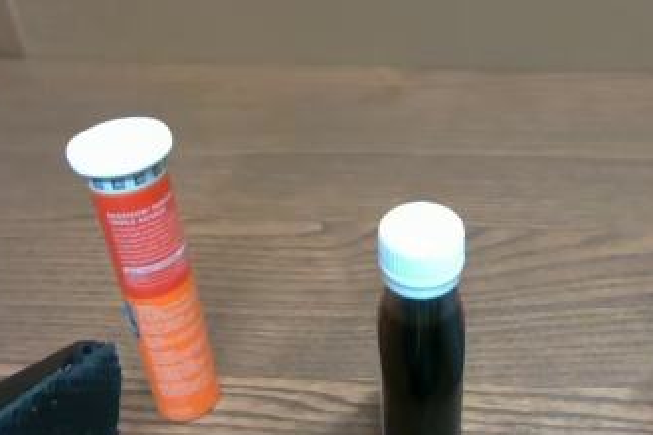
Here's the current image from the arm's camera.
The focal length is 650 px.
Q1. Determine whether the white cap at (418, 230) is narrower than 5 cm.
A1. yep

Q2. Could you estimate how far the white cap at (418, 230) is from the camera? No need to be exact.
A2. Around 21 cm.

